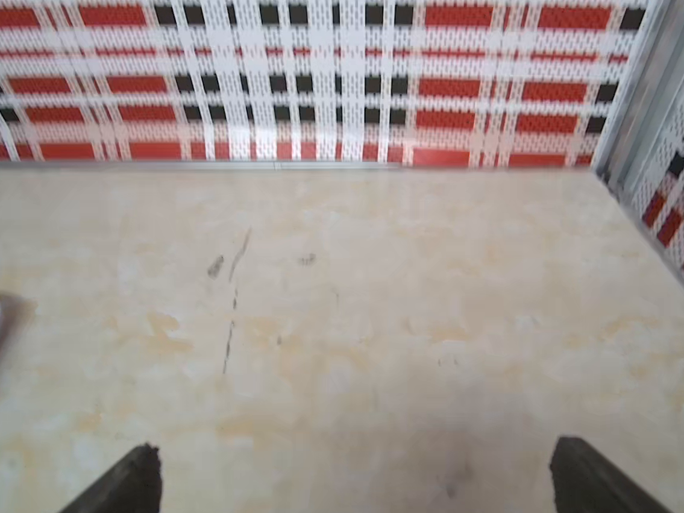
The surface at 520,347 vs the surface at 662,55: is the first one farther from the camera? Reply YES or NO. NO
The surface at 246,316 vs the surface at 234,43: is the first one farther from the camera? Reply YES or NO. NO
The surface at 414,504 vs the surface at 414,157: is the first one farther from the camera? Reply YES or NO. NO
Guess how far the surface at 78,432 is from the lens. Seen from the camera, the surface at 78,432 lies at a depth of 0.247 metres.
